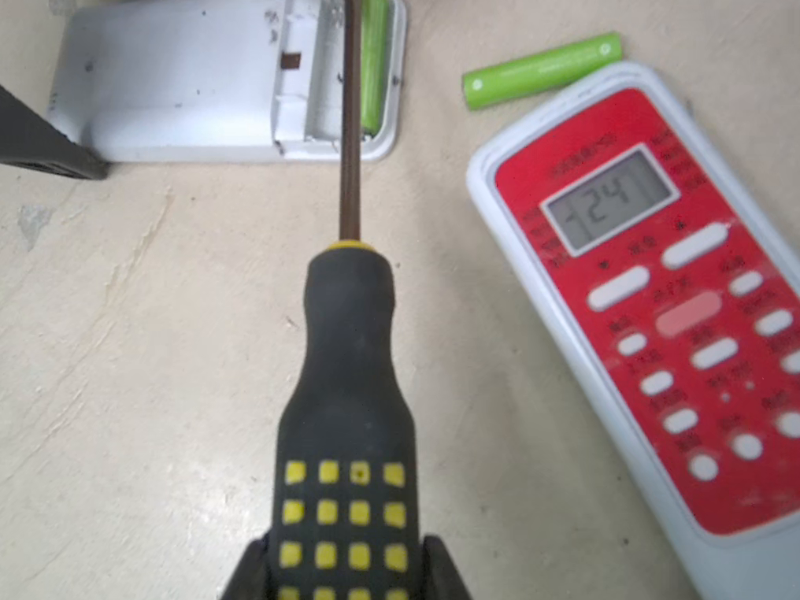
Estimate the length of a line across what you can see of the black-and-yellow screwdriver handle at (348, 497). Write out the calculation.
Real span ≈ 2.2 cm
Opposite edges: (273, 497), (416, 497)
Span in pixels = 416 - 273 = 143 px
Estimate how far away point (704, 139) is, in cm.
12.9
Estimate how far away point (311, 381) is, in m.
0.090
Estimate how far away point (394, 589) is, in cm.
7.4
